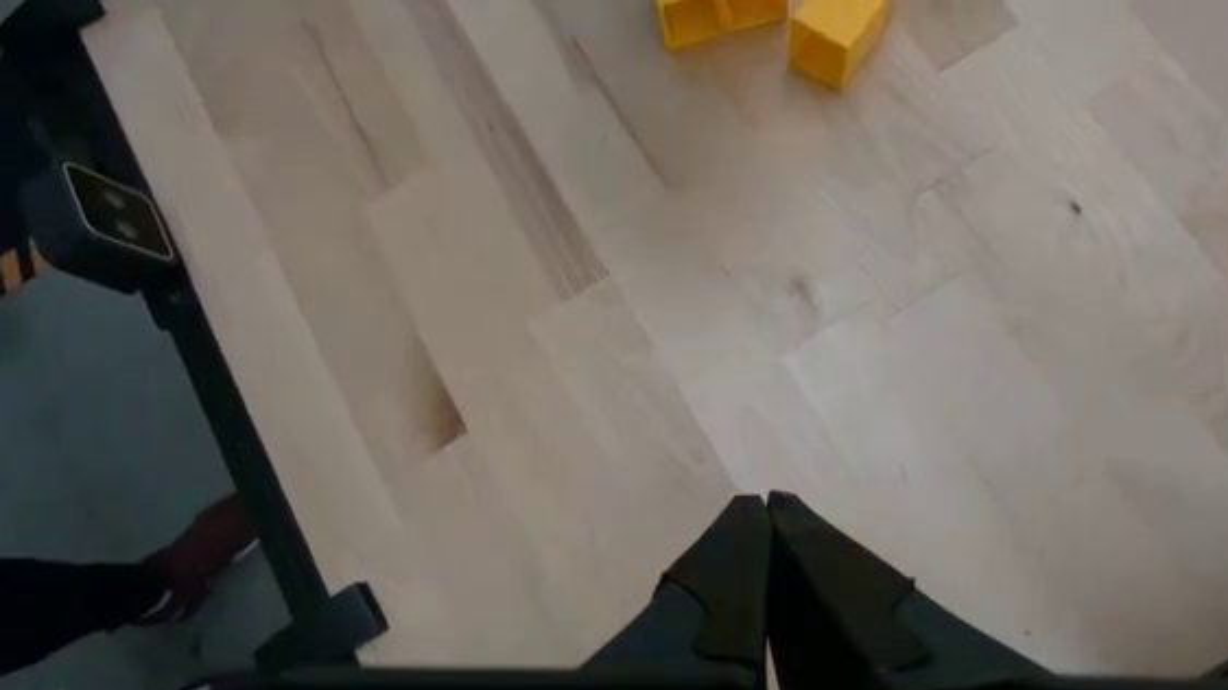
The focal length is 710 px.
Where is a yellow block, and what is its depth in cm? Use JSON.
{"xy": [822, 40], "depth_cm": 32.0}
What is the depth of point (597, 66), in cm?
35.8
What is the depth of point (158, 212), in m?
0.366
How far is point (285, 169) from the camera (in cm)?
36.4
